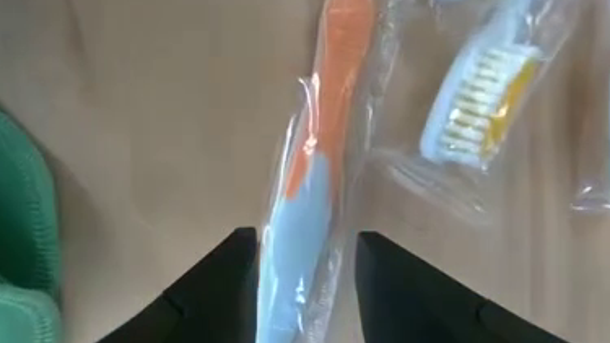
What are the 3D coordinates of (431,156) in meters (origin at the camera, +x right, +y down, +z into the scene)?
(0.029, -0.003, 0.124)

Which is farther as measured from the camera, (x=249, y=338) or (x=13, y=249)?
(x=13, y=249)

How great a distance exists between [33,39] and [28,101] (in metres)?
0.015

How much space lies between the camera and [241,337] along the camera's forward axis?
0.257ft

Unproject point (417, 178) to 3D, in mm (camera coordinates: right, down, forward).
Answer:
(27, 2, 131)

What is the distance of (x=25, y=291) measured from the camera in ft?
0.371

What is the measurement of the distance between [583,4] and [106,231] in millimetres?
126

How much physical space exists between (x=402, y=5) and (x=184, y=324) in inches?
3.57

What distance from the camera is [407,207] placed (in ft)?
0.433

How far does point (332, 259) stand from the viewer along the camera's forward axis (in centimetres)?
13.2

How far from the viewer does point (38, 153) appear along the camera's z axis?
0.400 ft

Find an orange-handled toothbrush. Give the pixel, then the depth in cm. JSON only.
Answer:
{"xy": [324, 119], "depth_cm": 12.3}

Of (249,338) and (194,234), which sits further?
(194,234)

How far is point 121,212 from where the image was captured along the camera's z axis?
0.415ft

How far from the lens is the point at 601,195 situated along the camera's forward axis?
135mm

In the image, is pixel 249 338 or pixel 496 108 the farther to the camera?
pixel 496 108

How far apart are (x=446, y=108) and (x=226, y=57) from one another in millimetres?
52

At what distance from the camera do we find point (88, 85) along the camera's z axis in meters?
0.122
